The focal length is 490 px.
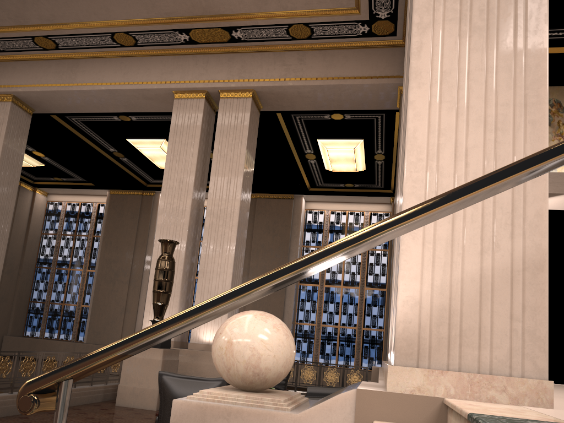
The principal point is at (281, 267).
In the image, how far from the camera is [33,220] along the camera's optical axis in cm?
1858

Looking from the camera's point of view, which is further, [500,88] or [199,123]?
[199,123]

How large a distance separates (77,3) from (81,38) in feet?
3.43

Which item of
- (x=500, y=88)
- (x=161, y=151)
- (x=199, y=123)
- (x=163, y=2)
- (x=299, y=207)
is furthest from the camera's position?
(x=299, y=207)

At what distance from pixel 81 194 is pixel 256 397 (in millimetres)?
18455

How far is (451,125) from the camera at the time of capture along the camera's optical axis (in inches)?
100

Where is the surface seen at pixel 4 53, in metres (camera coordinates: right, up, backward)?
(-6.38, 4.93, -11.17)

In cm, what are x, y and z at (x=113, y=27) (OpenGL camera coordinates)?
(-342, 487, -985)

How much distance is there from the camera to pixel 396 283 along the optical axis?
2.65m

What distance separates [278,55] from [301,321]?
29.5 ft

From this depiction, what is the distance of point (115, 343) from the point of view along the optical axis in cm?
197

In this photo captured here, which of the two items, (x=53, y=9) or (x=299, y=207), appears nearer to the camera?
(x=53, y=9)

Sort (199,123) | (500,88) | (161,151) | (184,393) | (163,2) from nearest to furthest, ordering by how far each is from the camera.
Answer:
(500,88)
(184,393)
(163,2)
(199,123)
(161,151)

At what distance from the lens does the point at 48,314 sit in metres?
18.3

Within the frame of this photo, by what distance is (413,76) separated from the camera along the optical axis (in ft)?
8.65

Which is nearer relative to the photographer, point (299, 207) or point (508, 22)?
point (508, 22)

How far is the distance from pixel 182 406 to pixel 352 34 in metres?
8.83

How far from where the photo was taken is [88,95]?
11.0 meters

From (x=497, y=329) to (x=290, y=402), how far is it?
1.12 m

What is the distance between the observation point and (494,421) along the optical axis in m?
1.44

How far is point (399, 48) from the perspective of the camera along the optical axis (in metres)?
9.44

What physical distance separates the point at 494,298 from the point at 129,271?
16279mm

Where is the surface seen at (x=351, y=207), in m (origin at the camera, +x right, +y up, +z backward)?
(2.41, 2.05, -16.77)
